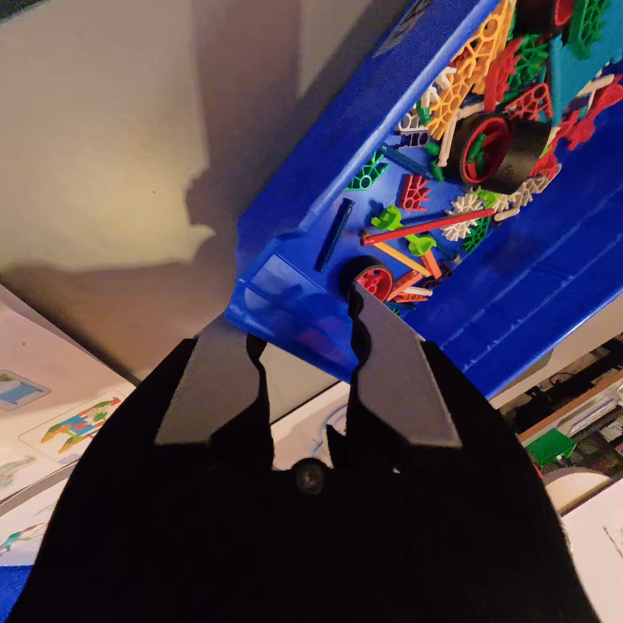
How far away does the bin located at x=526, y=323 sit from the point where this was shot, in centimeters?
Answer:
roughly 19.7 centimeters
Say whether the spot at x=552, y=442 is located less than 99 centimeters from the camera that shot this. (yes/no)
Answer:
no
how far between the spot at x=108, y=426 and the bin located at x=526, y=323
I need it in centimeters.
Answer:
roughly 25.0 centimeters
